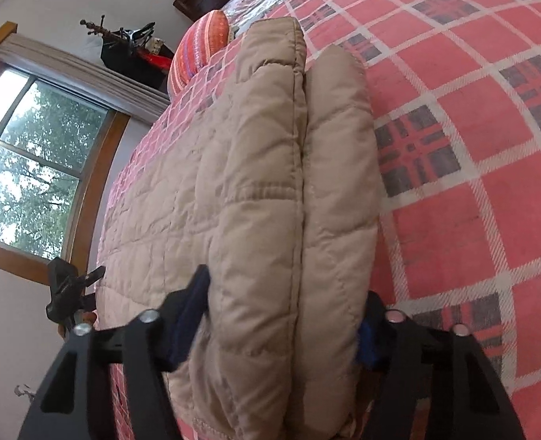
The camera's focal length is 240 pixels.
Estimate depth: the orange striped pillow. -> About 97.9 centimetres.
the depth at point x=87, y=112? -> About 145.5 centimetres.
